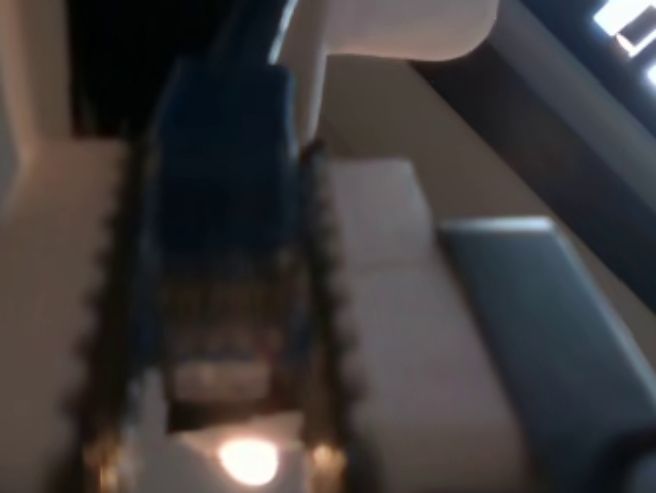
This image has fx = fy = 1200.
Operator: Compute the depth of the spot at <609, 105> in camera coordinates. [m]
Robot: 2.217 m.
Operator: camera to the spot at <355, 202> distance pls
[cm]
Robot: 10.0 cm.
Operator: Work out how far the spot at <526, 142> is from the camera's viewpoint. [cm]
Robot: 227.9 cm.
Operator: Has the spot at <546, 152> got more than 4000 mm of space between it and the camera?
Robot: No.
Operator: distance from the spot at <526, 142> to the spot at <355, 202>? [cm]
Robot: 221.8 cm.
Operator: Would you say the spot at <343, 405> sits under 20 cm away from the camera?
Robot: Yes.
